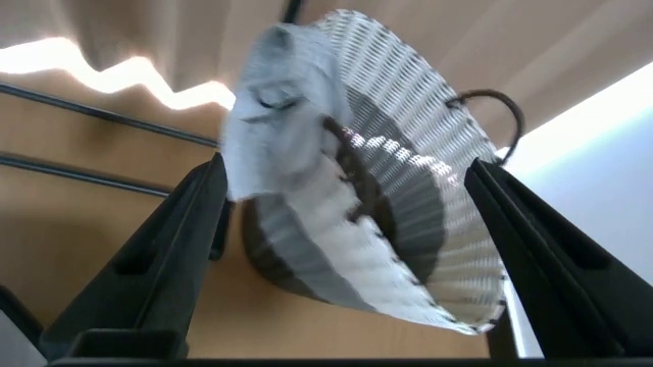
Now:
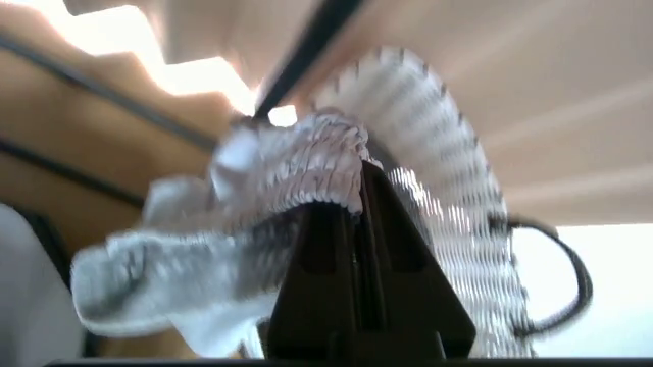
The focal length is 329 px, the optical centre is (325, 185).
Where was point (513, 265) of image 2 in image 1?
[470, 125]
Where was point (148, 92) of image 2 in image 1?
[165, 115]
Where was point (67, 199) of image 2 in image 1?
[124, 205]
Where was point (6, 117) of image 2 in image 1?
[65, 153]
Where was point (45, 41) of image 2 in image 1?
[81, 94]
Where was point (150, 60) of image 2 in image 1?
[161, 93]
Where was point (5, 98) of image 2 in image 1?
[61, 139]
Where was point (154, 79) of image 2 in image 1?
[167, 105]
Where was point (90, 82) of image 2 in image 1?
[120, 116]
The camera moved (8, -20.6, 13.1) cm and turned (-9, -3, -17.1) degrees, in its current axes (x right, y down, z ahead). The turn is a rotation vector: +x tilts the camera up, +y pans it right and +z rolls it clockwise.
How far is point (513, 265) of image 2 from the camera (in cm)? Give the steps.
In image 1: (470, 125)
Lens distortion: small
Without the rotation = (470, 125) rotated by (9, 3, 17.1) degrees = (516, 120)
Parallax in y = 120 − 265 = -145 px
Pixels from centre = 120 − 185 = -65 px
Depth = (focal length × move down − pixels from centre × move ahead) / parallax = (329 × (-20.6) − (-65) × 13.1) / (-145) = (-6777.4 − (-851.5)) / (-145) = -5925.9 / (-145) = 40.9 cm
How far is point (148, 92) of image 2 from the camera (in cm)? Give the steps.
In image 1: (165, 115)
Lens distortion: small
Without the rotation = (165, 115) rotated by (9, 3, 17.1) degrees = (213, 18)
Parallax in y = 18 − 92 = -74 px
Pixels from centre = 18 − 185 = -167 px
Depth = (focal length × move down − pixels from centre × move ahead) / parallax = (329 × (-20.6) − (-167) × 13.1) / (-74) = (-6777.4 − (-2187.7)) / (-74) = -4589.7 / (-74) = 62.0 cm
